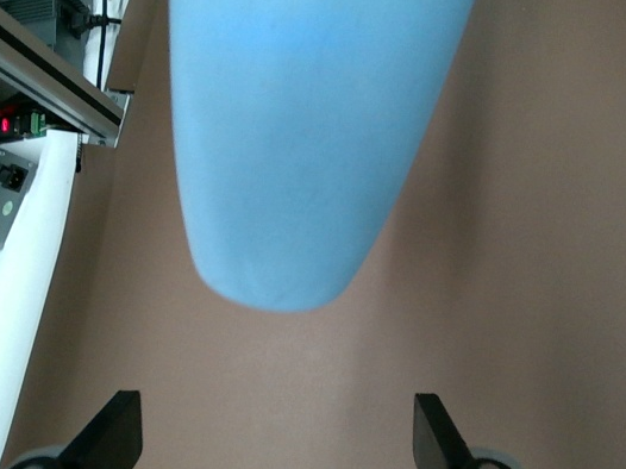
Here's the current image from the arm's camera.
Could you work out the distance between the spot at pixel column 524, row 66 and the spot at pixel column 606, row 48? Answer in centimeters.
Around 8.8 cm.
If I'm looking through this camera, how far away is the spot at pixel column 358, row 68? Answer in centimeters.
Around 11.9 cm.
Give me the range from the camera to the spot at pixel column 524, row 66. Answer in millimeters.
That's 509 mm.
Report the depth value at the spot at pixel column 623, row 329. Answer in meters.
Estimated at 0.451 m.
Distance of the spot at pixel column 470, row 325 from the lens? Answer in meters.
Roughly 0.469 m.
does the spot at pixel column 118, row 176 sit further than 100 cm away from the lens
no
